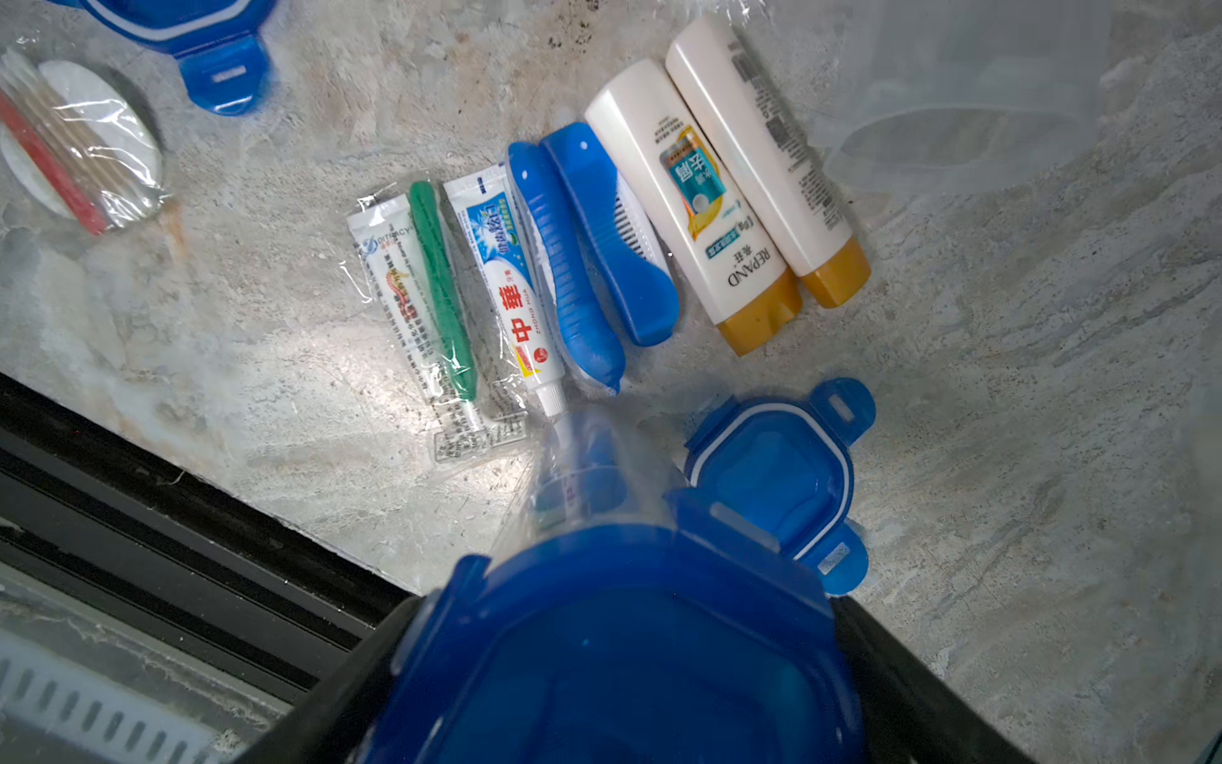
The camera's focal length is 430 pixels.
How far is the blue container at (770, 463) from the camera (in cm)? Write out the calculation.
Physical span ≈ 8.9 cm
Edges: (688, 480), (853, 487)
Span in the image = √((853 - 688)² + (487 - 480)²) = 165 px
Depth = focal length · physical span / span in the image = 430 · 8.9 / 165 = 23.2 cm
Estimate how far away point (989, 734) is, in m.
0.062
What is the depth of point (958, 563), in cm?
24.6
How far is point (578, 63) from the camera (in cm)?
19.1
